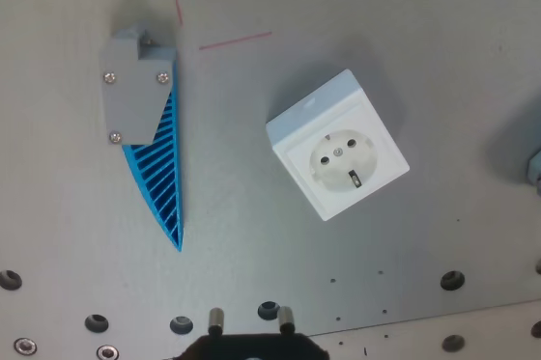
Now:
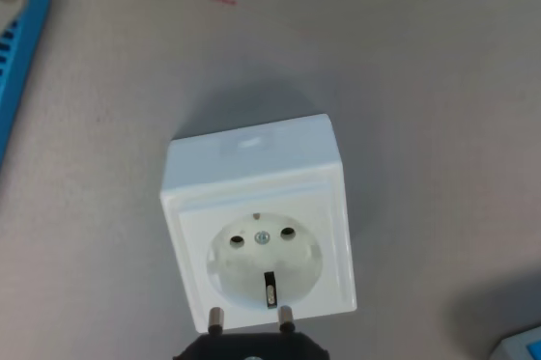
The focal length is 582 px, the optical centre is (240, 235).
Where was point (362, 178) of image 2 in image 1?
[386, 95]
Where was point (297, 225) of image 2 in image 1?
[353, 133]
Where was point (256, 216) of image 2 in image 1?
[328, 137]
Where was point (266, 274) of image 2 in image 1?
[349, 172]
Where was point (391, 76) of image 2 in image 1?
[375, 30]
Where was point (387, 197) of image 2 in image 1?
[407, 100]
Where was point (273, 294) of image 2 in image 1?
[357, 179]
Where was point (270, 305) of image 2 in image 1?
[357, 185]
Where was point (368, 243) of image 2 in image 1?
[409, 134]
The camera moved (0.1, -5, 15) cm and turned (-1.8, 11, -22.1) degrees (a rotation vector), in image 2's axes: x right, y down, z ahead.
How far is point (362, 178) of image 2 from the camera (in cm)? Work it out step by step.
In image 1: (386, 95)
Lens distortion: small
Corrected for the turn = (386, 95) rotated by (1.8, -11, 22.1) degrees = (318, 124)
Disparity in y = 124 - 178 = -54 px
Pixels from centre = 124 - 235 = -111 px
Depth = (focal length * move down - pixels from centre * move ahead) / disparity = (582 * (-5) - (-111) * 15) / (-54) = (-2910 - (-1665)) / (-54) = -1245 / (-54) = 23.1 cm
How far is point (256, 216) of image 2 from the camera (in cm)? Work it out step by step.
In image 1: (328, 137)
Lens distortion: small
Corrected for the turn = (328, 137) rotated by (1.8, -11, 22.1) degrees = (252, 139)
Disparity in y = 139 - 216 = -77 px
Pixels from centre = 139 - 235 = -96 px
Depth = (focal length * move down - pixels from centre * move ahead) / disparity = (582 * (-5) - (-96) * 15) / (-77) = (-2910 - (-1440)) / (-77) = -1470 / (-77) = 19.1 cm
